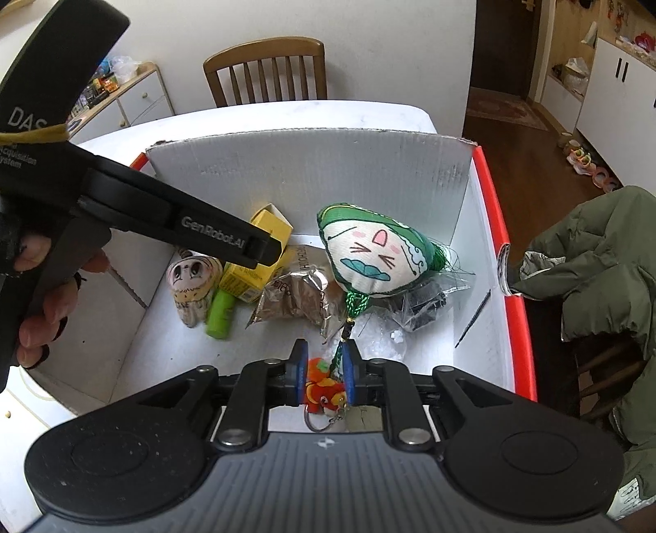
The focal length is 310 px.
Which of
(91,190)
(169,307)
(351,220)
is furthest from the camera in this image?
(169,307)

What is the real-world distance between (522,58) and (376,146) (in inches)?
115.37

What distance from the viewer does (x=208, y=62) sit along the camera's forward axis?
2.806ft

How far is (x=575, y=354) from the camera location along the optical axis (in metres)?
0.45

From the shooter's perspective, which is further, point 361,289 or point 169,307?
point 169,307

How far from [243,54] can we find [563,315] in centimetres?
120.6

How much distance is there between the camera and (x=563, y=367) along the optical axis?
0.45 meters

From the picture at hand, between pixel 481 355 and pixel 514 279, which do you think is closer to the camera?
pixel 481 355

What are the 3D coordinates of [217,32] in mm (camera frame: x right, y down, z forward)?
(-416, -939, 862)

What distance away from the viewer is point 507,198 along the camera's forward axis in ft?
4.45

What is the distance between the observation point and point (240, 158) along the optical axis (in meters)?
0.23

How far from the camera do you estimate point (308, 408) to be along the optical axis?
7.58 inches

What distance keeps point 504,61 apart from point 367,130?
2855mm

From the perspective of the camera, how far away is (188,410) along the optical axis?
0.06 meters

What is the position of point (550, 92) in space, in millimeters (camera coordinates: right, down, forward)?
(1915, -1542, 1717)

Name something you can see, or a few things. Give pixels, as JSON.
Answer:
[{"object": "yellow rubber band", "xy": [35, 133]}]

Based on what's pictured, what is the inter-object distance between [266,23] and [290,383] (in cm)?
123.6

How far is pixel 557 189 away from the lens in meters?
1.38
